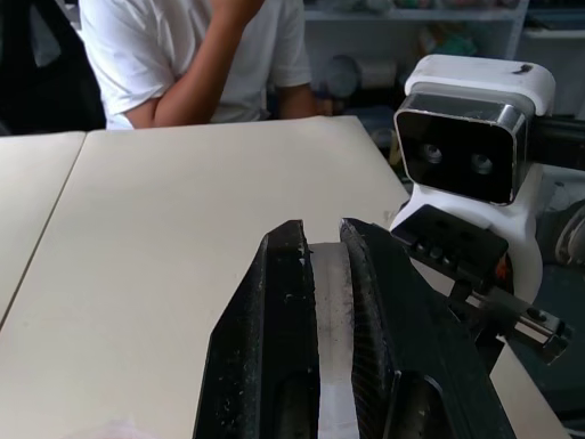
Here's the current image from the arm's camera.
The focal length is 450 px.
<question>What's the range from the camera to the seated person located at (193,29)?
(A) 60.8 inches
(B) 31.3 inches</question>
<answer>B</answer>
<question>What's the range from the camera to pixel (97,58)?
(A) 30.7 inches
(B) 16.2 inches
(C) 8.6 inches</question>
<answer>A</answer>
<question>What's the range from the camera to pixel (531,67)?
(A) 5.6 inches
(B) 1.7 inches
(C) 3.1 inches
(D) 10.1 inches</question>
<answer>A</answer>
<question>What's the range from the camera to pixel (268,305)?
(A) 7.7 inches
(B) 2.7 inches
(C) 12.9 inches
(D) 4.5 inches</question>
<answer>B</answer>
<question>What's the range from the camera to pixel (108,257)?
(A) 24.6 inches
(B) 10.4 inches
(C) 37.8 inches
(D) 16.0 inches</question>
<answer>D</answer>
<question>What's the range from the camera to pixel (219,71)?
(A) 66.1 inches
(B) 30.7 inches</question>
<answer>B</answer>
